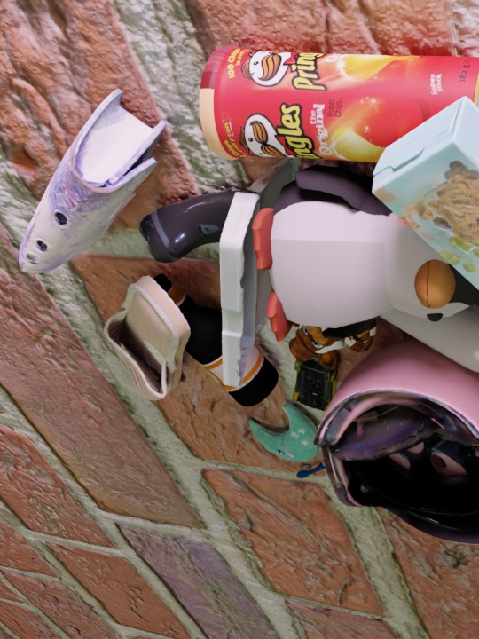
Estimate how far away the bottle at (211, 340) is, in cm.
90.6
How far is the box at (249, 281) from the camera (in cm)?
74.2
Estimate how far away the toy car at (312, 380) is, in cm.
92.4
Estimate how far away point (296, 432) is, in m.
1.018
